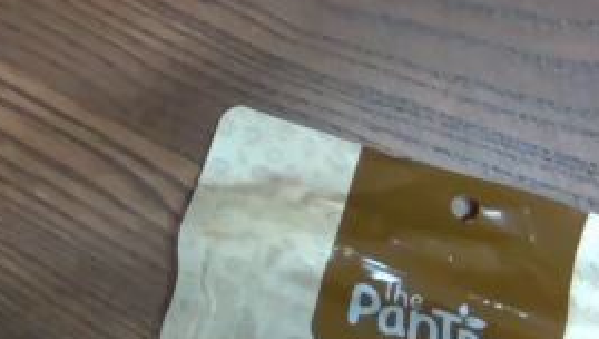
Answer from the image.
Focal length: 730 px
1. Distance of point (190, 32) from the lens, in inches?
9.1 inches.
2. Need depth of point (150, 224) from the camera. Report lengths in inches.
8.9 inches.
3. Taking depth into account, what's the distance between point (87, 85) and point (526, 190), in inches?
5.5 inches.
4. I want to know how far point (308, 152) is from the camera. Report lengths in inches.
9.0 inches.
5. Estimate the true distance between point (399, 21) and point (134, 257). Report lengths in inches.
4.3 inches.
6. From the camera's point of view, is point (134, 257) more than 20 inches away? Return a boolean.
False
7. Camera-to-point (87, 85) range, in inches?
9.0 inches.
8. Depth to point (526, 190), please. Report lengths in inches.
9.3 inches.
